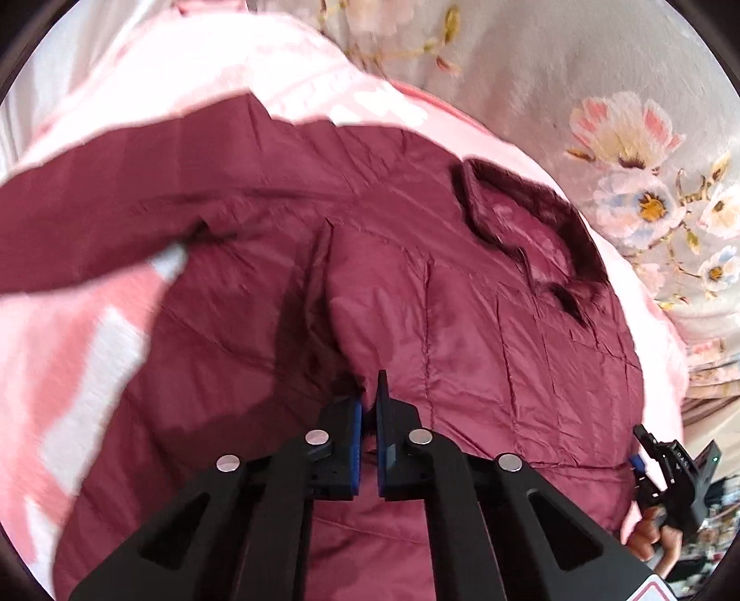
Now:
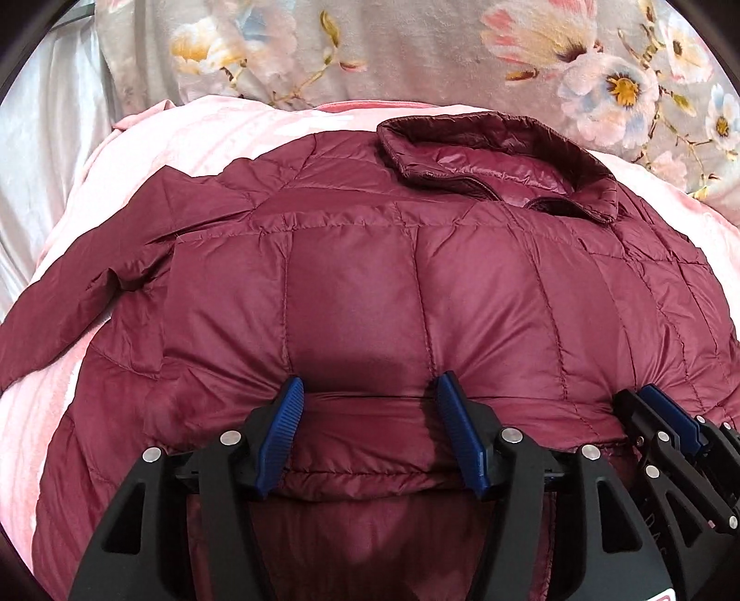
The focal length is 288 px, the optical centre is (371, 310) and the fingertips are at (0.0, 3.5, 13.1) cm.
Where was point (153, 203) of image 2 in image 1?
[237, 136]
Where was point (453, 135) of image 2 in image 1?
[510, 188]
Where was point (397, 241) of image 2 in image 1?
[492, 305]
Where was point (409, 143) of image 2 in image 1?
[478, 182]
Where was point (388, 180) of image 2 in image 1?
[459, 216]
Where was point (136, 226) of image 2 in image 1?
[209, 156]
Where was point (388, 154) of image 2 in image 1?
[465, 192]
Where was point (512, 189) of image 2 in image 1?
[535, 259]
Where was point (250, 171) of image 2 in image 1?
[341, 144]
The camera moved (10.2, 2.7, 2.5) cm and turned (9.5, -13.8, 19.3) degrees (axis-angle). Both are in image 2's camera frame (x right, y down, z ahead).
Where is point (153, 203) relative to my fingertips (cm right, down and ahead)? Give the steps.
Same point in image 1: (237, 136)
Lens distortion: too large to triangulate
Depth by eye ≈ 18.5 cm
Right of the camera ≈ -19.1 cm
Down from the camera ≈ -9.4 cm
From the fingertips = (right, down, depth) − fingertips = (-19.1, -9.4, 18.5) − (0.0, 3.5, 13.1) = (-19.1, -12.9, 5.4) cm
Between the fingers? no
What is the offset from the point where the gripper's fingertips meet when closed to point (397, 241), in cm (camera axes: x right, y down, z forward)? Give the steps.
Same point in image 1: (492, 305)
Lens distortion: small
Without the rotation = (492, 305) rotated by (-9.5, 13.8, -19.3) degrees = (582, 297)
Parallax in x = 582 − 397 = 185 px
Pixels from centre = 582 − 371 = 211 px
Depth = (focal length × move right − pixels from centre × move ahead) / parallax = (288 × 10.2 − 211 × 2.5) / 185 = (2937.6 − 527.5) / 185 = 2410.1 / 185 = 13.0 cm
Right of the camera = (x − centre x) × depth / focal length = (397 − 371) × 13.0 / 288 = 1.2 cm
Down from the camera = (y − centre y) × depth / focal length = (241 − 310) × 13.0 / 288 = -3.1 cm
From the fingertips = (right, down, depth) − fingertips = (1.2, -3.1, 13.0) − (0.0, 3.5, 13.1) = (1.2, -6.6, -0.1) cm
Between the fingers? no
